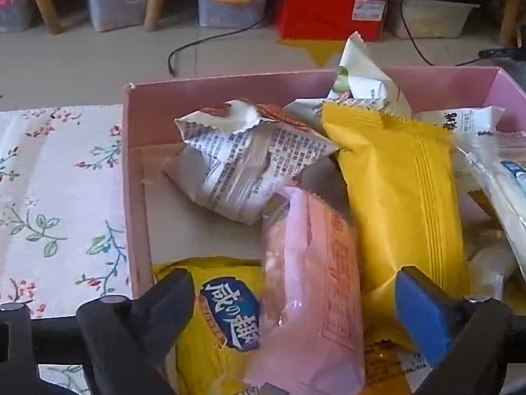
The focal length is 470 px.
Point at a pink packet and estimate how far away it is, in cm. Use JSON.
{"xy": [311, 352], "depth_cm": 14.1}
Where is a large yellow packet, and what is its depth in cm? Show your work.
Location: (394, 163)
Edges: (357, 228), (458, 208)
Size in pixels = √((458 − 357)² + (228 − 208)²) = 103 px
Actual size ≈ 4.3 cm
Distance = focal length × actual size / size in pixels = 470 × 4.3 / 103 = 19.6 cm
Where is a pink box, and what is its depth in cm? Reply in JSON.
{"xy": [168, 228], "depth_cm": 22.4}
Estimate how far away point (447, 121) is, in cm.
27.4
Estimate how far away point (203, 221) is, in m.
0.23
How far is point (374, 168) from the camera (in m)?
0.19
